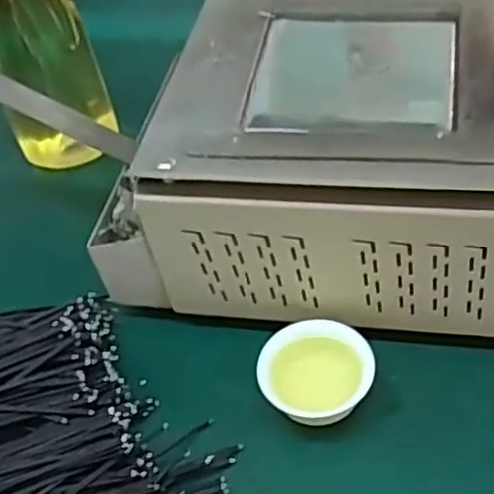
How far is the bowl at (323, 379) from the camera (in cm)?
32.9
